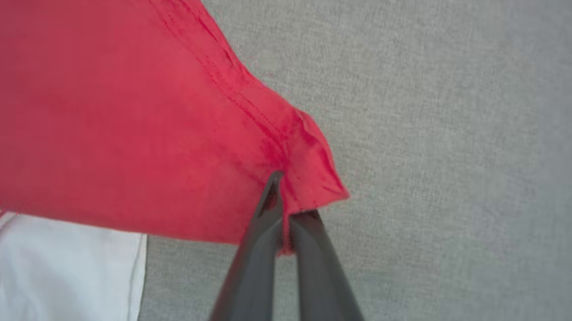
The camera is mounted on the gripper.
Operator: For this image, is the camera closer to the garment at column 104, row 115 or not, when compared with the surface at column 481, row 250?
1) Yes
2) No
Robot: 1)
